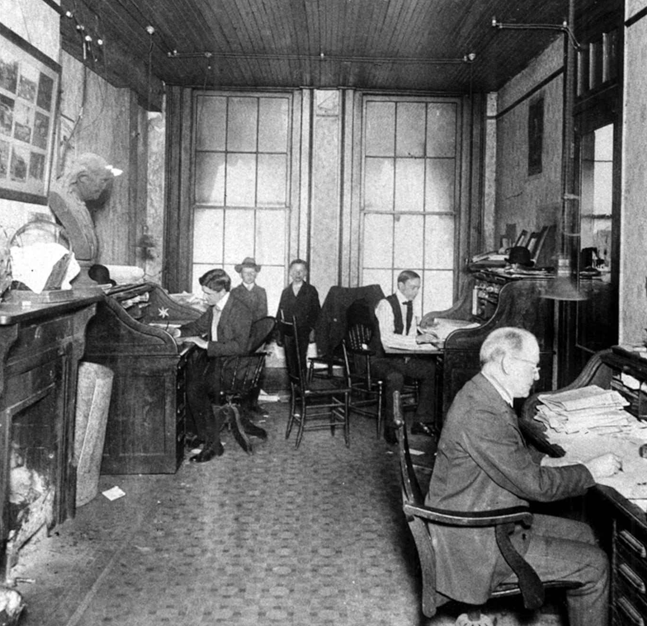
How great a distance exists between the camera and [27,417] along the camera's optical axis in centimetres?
407

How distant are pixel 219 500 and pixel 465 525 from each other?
8.67ft

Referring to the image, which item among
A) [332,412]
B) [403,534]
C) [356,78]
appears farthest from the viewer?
[356,78]

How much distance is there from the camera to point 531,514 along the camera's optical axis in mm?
2579

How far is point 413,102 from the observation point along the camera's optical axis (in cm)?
910

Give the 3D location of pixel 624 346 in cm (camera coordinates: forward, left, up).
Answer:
(395, -162, -18)

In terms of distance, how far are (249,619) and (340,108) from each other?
690 cm

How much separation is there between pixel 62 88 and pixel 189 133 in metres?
3.08

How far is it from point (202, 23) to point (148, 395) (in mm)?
3386

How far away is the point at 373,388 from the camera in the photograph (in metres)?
6.84

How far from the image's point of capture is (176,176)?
29.4 feet

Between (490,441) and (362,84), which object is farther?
(362,84)

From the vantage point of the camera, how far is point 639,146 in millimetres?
4899

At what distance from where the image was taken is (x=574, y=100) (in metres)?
6.15

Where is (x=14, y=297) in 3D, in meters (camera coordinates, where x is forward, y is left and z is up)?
(3.59, 1.55, 0.08)

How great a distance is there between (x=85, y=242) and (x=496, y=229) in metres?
5.45

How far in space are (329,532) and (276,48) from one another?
16.1 feet

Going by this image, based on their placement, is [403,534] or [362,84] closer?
[403,534]

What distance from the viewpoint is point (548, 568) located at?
107 inches

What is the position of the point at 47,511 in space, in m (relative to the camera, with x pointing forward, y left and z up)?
(4.13, 1.58, -1.13)

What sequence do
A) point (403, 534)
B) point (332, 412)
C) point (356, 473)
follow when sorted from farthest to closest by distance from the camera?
point (332, 412) > point (356, 473) > point (403, 534)

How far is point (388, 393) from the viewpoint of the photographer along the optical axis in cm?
654

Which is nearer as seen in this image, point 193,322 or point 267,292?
point 193,322
